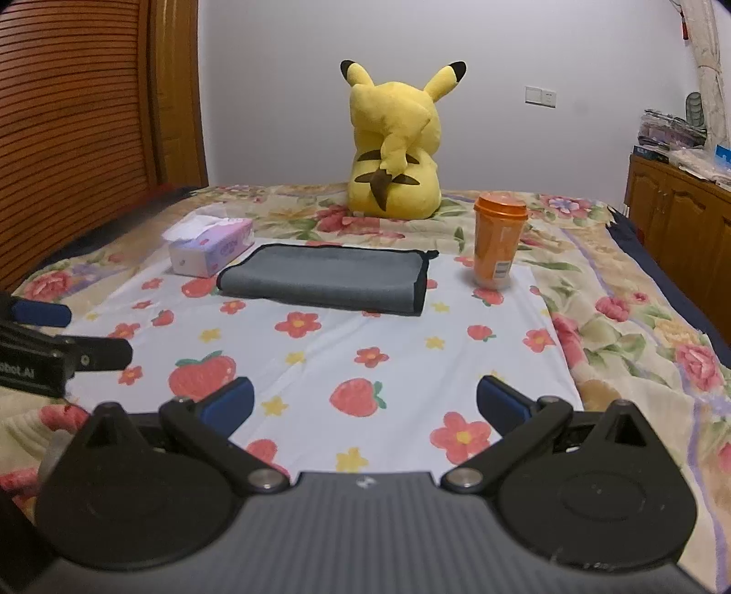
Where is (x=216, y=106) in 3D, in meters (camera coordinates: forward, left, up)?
(1.688, 0.941, 1.203)

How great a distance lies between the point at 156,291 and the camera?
48.4cm

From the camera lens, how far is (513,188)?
163.4cm

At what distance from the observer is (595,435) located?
62 mm

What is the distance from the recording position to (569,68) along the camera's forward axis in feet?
3.959

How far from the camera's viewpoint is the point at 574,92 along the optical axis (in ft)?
4.153

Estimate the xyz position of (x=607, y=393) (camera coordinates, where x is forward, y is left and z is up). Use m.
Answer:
(0.287, -0.258, -0.100)

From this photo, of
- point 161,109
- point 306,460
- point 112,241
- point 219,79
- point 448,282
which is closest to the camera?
point 306,460

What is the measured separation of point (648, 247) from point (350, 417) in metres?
1.747

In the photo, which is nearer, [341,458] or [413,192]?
[341,458]

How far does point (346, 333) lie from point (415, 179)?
519 mm

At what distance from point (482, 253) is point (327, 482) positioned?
1.531 ft

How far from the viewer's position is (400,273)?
512mm

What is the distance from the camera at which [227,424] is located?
0.104m

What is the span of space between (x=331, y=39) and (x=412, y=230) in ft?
4.689

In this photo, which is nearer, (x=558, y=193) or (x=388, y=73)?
(x=388, y=73)

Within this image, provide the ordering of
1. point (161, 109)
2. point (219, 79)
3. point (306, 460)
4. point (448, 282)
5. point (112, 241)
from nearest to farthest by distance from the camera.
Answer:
point (306, 460) → point (448, 282) → point (112, 241) → point (161, 109) → point (219, 79)

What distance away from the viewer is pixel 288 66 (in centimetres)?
151.2

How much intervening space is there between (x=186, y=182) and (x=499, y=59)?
6.157 feet

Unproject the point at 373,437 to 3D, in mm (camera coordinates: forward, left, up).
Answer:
(270, -5, -116)

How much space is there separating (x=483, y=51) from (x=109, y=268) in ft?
5.895

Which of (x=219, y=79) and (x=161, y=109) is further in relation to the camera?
(x=219, y=79)

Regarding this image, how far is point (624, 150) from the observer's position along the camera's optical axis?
1.328 m
